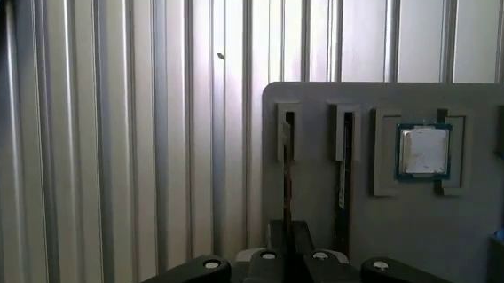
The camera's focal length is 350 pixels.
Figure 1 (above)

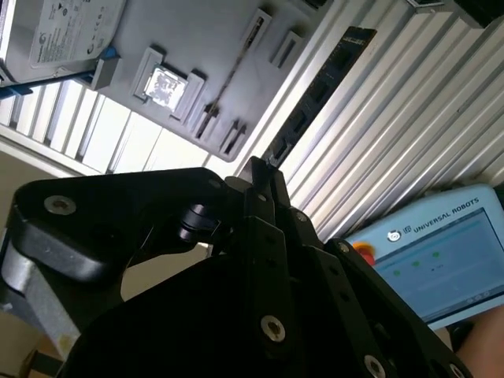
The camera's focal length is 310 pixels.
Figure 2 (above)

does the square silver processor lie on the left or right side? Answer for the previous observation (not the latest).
Right
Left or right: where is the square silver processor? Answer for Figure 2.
Left
